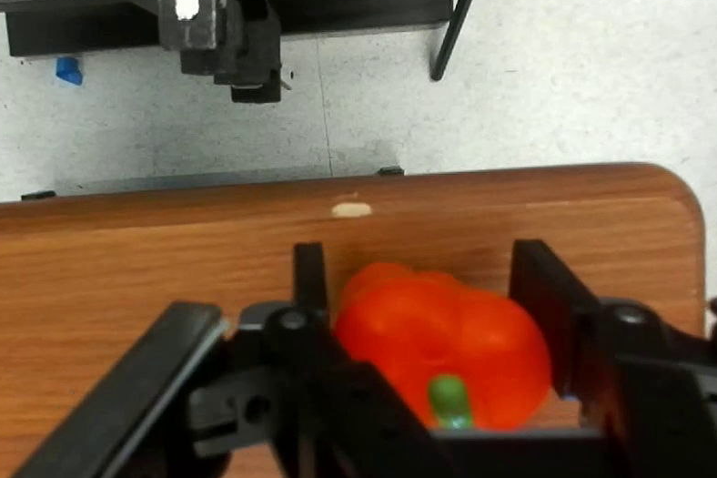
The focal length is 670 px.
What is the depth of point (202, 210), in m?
0.195
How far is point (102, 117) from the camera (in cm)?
100.5
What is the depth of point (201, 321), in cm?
12.0
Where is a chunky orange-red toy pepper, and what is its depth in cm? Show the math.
Pixel: (450, 340)
Opposite edges: (340, 312), (547, 392)
Size in the image = sqrt((547 - 340)**2 + (392 - 312)**2) = 222 px
Physical size ~ 4.8 cm
Depth = focal length * physical size / size in the image = 670 * 4.8 / 222 = 14.5 cm
